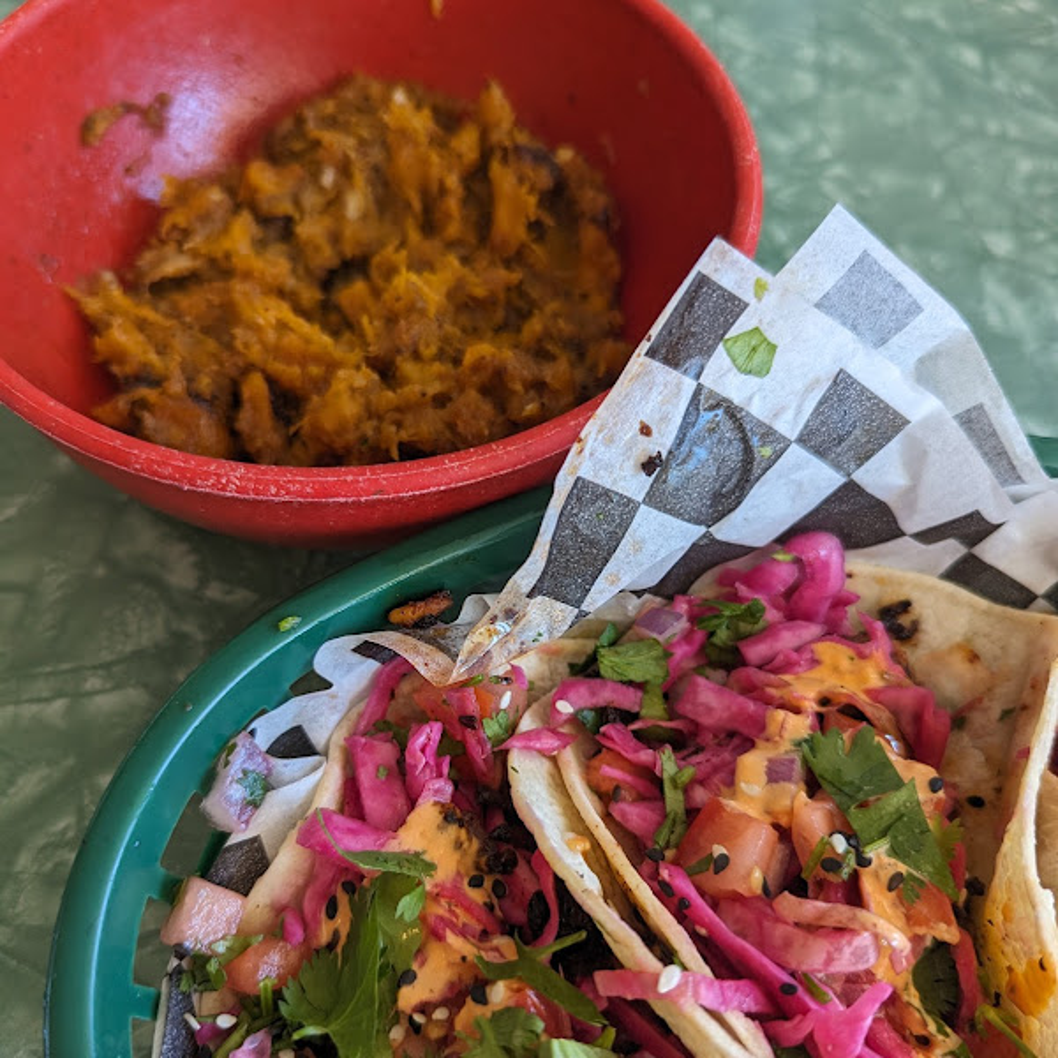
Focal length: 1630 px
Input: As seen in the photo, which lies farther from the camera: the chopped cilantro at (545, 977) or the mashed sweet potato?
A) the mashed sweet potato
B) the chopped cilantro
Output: A
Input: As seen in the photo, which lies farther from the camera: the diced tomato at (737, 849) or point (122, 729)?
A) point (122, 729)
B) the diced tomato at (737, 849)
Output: A
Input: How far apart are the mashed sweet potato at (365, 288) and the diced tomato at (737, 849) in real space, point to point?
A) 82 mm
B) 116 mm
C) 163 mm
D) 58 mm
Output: B
